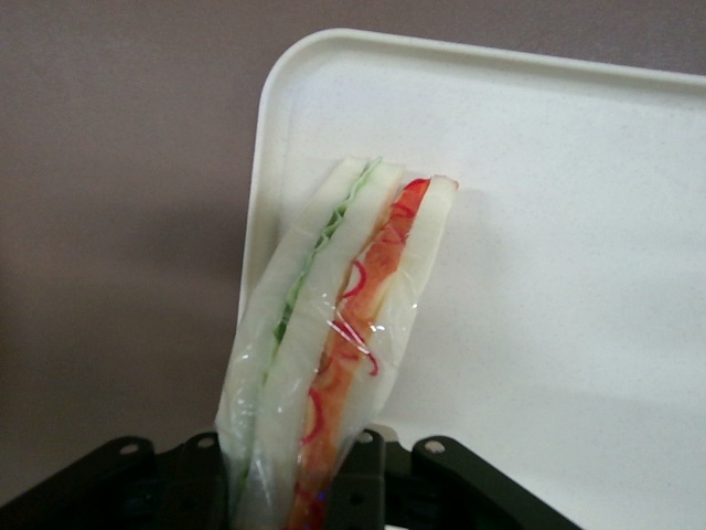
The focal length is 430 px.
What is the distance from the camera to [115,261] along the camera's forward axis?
22.8cm

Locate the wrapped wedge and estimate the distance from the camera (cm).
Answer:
(332, 352), 13.2 cm

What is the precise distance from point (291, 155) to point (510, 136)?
97 mm

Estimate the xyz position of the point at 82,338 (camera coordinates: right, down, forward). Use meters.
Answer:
(-0.155, 0.038, 0.241)

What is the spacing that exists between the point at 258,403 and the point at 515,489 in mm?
73

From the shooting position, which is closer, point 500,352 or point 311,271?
point 311,271

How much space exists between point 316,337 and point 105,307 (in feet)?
0.530

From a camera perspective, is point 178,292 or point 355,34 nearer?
point 355,34

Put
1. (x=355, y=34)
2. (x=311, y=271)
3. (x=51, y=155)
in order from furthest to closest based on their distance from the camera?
(x=51, y=155) → (x=355, y=34) → (x=311, y=271)

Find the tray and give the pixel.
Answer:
(551,220)

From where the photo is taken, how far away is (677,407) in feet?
0.638

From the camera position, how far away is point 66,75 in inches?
8.33

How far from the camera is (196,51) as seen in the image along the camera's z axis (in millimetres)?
199

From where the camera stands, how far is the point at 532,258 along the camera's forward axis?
191 millimetres

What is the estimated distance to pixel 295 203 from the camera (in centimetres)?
20.3

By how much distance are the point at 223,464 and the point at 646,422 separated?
19.2 cm

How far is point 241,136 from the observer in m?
0.204

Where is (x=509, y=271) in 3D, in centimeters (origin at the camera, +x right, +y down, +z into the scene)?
(6.9, 0.0, 19.4)

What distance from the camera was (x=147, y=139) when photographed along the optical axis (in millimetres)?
212
